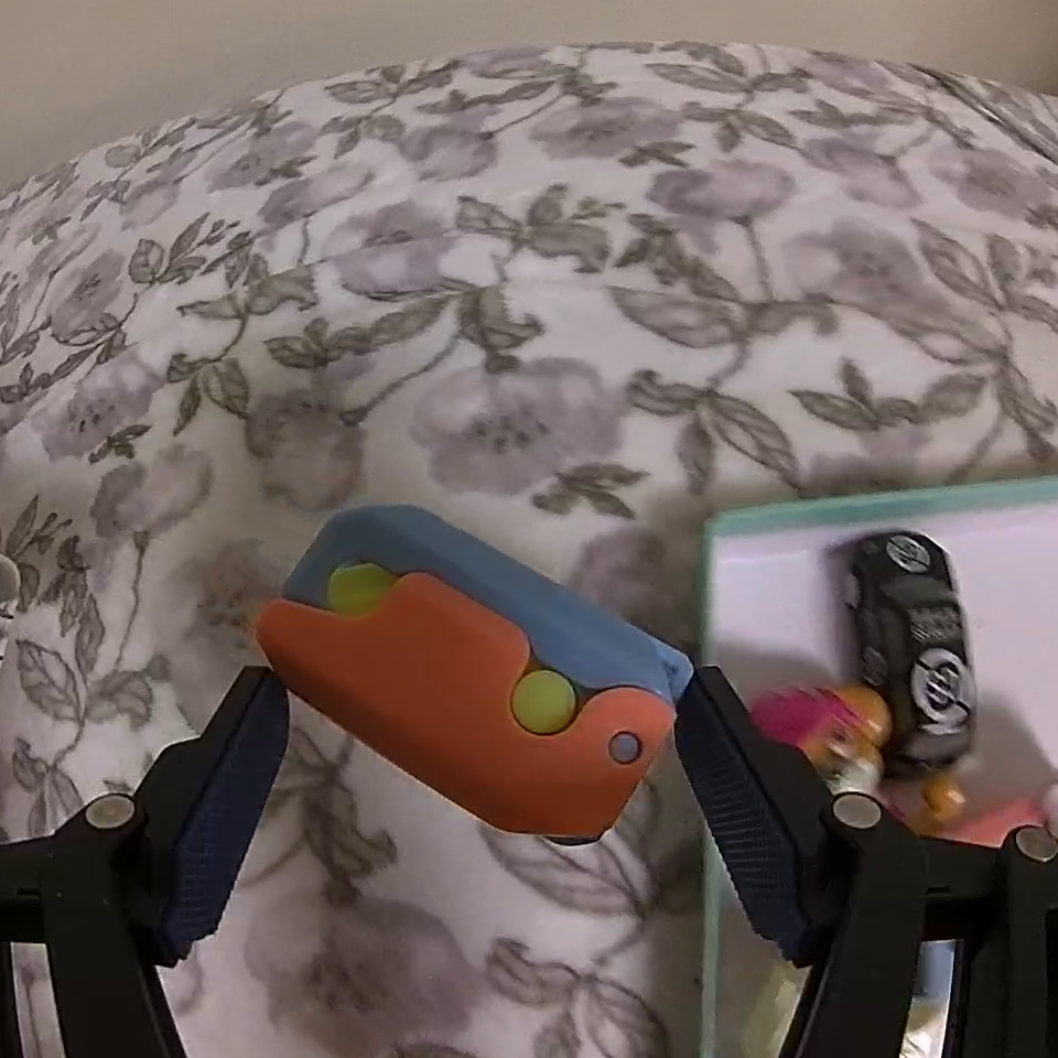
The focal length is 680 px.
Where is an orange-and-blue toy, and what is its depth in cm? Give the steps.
Location: (499, 687)
Opposite edges: (410, 771), (526, 565)
Apparent size = √((526 − 410)² + (771 − 565)²) = 236 px
Real size ≈ 4.0 cm
Distance from the camera = focal length × real size / apparent size = 680 × 4.0 / 236 = 11.5 cm
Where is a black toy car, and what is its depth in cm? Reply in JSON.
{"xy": [909, 632], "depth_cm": 15.2}
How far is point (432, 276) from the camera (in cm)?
27.6
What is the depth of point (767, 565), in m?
0.195
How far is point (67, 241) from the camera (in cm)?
39.4
